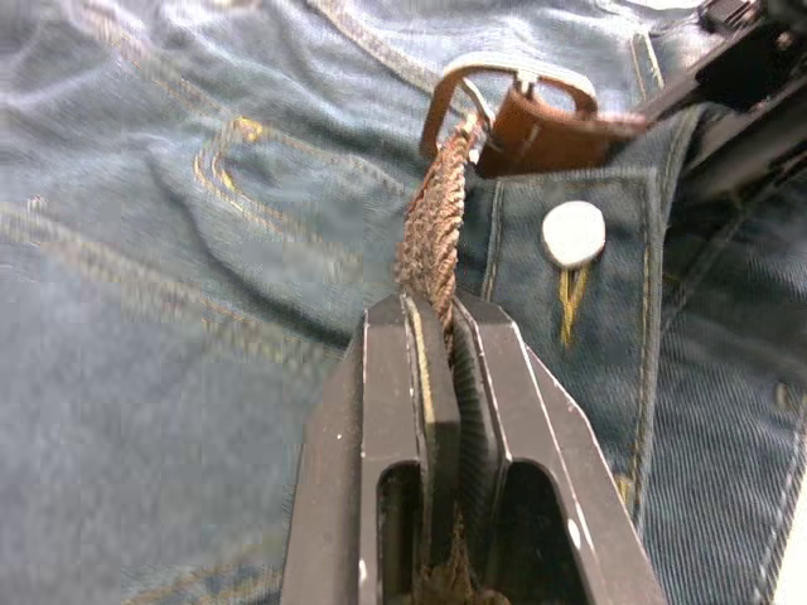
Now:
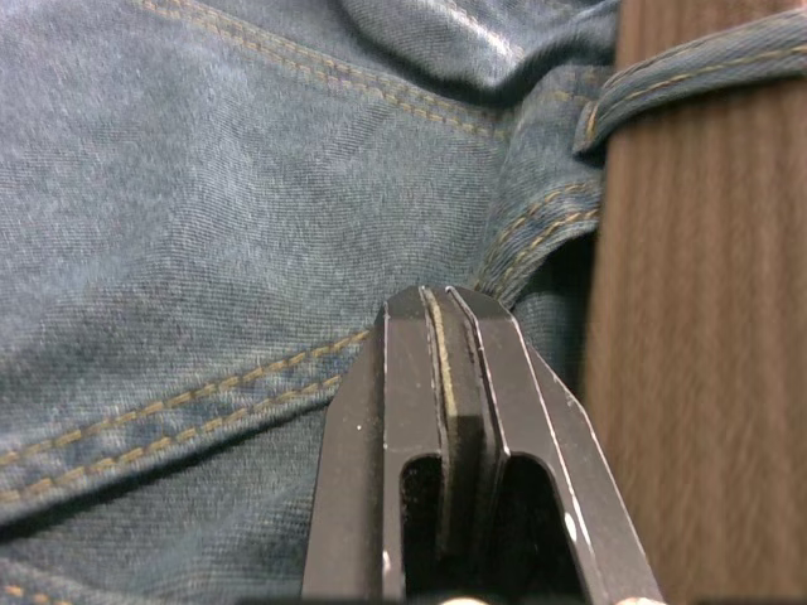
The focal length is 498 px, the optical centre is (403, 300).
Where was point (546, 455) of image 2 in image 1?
on the gripper
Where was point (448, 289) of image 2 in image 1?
moved
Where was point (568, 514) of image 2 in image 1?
on the gripper
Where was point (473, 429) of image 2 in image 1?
on the gripper
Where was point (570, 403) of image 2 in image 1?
on the gripper
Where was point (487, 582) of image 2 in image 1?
on the gripper
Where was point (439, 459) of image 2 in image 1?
on the gripper
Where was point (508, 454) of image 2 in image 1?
on the gripper
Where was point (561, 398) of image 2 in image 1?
on the gripper
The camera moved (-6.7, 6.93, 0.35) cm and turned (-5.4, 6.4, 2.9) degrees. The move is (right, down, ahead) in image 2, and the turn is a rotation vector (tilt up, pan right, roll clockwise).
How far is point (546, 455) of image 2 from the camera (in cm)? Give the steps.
Match in image 1: it moves with the camera, so can't triangulate
Estimated depth ≈ 5.5 cm
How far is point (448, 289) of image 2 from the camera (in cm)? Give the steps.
Match in image 1: it moved, so can't triangulate
Estimated depth ≈ 8.0 cm
